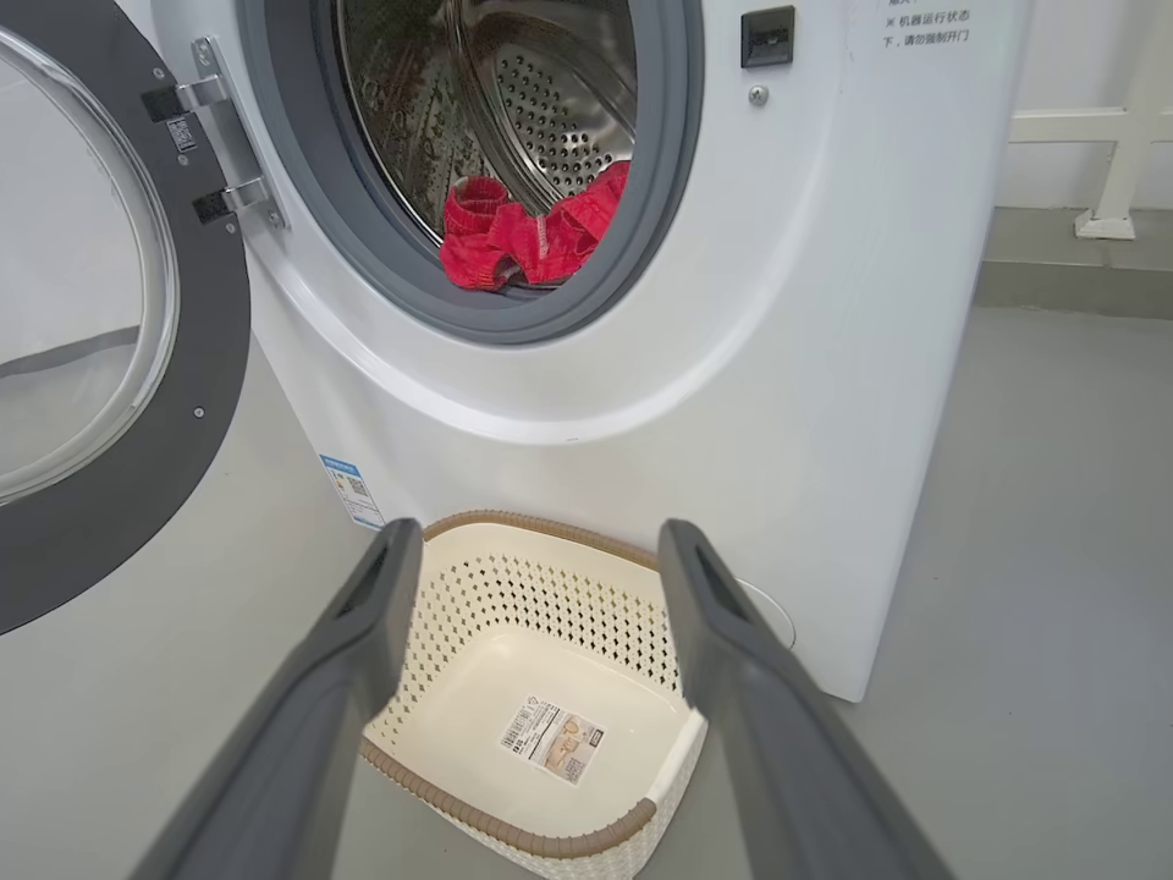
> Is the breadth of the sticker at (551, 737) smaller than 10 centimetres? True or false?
True.
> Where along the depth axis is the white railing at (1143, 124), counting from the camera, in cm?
Roughly 77 centimetres.
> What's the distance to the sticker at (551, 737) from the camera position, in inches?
Roughly 20 inches.
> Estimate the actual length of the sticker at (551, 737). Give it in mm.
Roughly 74 millimetres.
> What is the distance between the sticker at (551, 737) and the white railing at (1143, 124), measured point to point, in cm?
Roughly 109 centimetres.
